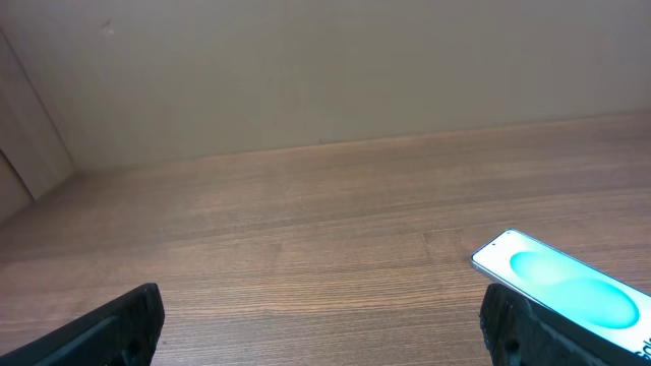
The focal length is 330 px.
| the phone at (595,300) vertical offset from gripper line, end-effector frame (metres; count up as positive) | -0.129 |
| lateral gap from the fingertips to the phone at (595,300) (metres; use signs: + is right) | +0.220 |
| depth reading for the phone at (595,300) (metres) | 0.265 |
